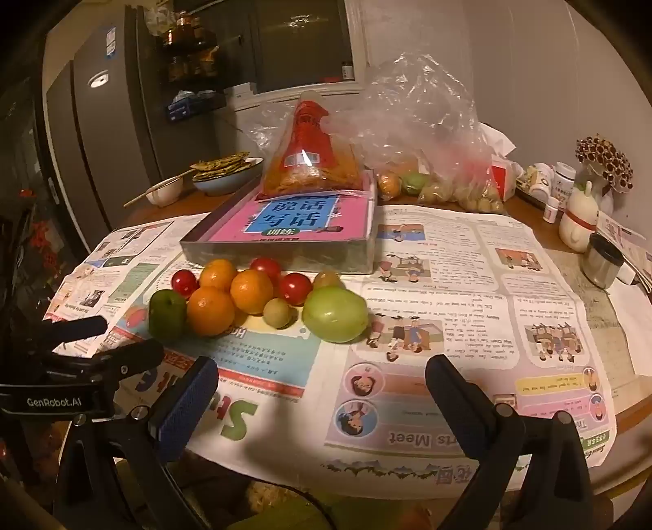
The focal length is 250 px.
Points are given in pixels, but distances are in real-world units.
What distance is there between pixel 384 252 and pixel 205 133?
4.553ft

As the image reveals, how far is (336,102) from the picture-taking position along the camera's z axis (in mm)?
1099

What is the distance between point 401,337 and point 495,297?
0.357 ft

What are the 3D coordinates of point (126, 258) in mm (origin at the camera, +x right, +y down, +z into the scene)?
(-352, -48, 342)

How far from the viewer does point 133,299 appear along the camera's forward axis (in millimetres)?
252

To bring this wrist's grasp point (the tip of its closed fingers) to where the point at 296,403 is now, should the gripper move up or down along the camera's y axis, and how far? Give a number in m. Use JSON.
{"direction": "down", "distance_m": 0.041}

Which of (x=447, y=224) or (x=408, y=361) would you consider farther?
(x=447, y=224)

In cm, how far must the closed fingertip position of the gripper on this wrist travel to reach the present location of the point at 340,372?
4.7

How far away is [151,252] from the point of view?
1.130 ft

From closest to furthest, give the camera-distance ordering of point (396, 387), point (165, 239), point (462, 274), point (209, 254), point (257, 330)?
point (396, 387) < point (257, 330) < point (462, 274) < point (209, 254) < point (165, 239)

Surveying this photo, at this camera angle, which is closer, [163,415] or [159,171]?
[163,415]

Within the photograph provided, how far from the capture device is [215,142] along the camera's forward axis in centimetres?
123.1

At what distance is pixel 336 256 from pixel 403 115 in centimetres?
26.0

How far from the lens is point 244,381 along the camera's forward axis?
166 millimetres

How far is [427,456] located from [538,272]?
25.2cm

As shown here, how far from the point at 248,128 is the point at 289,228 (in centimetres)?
39.8

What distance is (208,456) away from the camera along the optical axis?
0.121 metres

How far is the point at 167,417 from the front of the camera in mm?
60

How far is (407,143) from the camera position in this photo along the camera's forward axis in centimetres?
33.2

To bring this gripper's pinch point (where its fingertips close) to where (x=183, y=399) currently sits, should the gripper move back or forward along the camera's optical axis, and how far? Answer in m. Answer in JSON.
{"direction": "back", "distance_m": 0.058}

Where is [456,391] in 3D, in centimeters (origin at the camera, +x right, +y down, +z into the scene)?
(4.8, 3.9, 7.6)

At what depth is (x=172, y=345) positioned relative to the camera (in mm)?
195

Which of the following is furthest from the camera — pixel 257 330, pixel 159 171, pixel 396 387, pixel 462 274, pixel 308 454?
pixel 159 171

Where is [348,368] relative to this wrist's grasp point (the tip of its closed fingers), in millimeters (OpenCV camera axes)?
(16, 22, 40)

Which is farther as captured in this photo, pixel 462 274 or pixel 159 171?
pixel 159 171

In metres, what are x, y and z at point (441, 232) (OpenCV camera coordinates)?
(0.153, -0.069, 0.296)

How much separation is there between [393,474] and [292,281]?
0.544 feet
